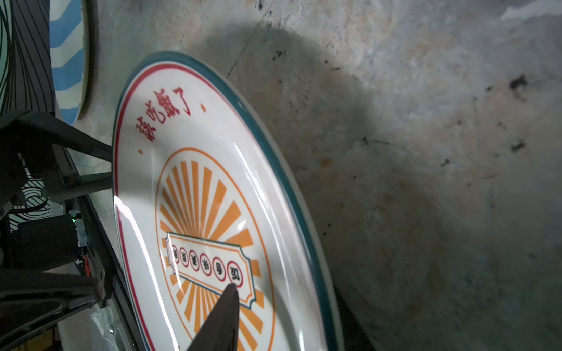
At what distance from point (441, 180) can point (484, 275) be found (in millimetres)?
27

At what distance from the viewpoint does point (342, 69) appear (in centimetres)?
8.4

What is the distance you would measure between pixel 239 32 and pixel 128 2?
15.3 cm

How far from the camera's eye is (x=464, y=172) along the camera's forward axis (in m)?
0.066

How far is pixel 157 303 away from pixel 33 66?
0.526 m

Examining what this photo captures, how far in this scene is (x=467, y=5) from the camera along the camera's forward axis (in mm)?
61

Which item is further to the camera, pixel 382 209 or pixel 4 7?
pixel 4 7

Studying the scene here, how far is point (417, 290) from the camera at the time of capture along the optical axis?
77 millimetres

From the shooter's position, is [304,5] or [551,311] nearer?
[551,311]

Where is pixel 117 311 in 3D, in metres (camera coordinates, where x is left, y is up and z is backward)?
(0.192, -0.148, -0.276)

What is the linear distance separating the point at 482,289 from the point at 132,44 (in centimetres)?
26.3

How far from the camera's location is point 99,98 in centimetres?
26.4

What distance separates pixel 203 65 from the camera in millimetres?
83

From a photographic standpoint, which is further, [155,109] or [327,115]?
[155,109]

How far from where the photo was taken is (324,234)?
0.316ft

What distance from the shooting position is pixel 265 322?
0.108m

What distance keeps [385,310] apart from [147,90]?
0.142m

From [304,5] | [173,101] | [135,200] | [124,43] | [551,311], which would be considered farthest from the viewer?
[124,43]

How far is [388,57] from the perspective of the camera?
74 millimetres

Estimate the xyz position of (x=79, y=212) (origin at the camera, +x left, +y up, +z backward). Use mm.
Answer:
(277, -47, -316)

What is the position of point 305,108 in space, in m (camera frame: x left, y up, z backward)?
(-0.010, 0.026, -0.095)

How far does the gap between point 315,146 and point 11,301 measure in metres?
0.136

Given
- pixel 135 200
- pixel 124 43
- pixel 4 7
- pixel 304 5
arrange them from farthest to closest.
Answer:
pixel 4 7 → pixel 124 43 → pixel 135 200 → pixel 304 5
